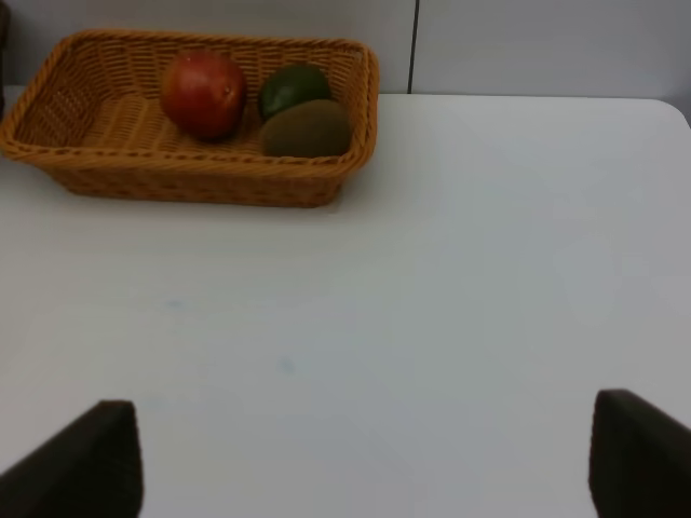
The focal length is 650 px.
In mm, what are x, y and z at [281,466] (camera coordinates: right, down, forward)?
(-37, 122, 391)

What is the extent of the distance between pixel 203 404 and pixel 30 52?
1.475ft

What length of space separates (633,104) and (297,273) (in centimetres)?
40.6

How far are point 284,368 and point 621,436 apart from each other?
0.35m

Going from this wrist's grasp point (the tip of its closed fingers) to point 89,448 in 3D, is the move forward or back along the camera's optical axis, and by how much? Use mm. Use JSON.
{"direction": "back", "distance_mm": 20}

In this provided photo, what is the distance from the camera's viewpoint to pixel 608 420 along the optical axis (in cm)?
11.3

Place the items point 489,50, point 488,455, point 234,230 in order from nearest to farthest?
point 488,455
point 234,230
point 489,50

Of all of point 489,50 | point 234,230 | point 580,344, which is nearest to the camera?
point 580,344

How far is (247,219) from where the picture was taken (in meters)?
0.54

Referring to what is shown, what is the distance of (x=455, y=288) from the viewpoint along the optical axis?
0.49 meters

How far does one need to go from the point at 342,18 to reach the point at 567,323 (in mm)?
358

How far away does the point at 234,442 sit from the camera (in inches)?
15.82

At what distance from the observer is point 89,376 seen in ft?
1.43

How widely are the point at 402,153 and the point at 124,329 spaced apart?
11.65 inches

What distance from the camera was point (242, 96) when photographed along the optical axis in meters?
0.58

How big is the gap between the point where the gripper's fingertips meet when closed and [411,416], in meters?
0.31

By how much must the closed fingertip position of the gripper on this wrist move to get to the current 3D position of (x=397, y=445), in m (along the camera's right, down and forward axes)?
(0.029, 0.081, 0.282)

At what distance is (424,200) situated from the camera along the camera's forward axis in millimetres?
562

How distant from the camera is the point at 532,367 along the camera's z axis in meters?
0.44

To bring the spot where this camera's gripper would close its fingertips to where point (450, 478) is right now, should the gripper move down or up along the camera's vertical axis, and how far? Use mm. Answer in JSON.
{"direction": "down", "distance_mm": 96}

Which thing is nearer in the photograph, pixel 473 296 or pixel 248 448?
pixel 248 448

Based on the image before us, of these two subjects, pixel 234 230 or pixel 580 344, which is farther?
pixel 234 230

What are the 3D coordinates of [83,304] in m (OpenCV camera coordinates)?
(-0.189, 0.030, 0.478)

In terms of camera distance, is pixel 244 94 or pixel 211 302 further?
pixel 244 94

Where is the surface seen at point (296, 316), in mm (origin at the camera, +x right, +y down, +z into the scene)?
(-34, 39, 471)

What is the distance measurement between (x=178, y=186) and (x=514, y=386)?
0.30 m

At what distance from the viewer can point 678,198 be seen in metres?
0.56
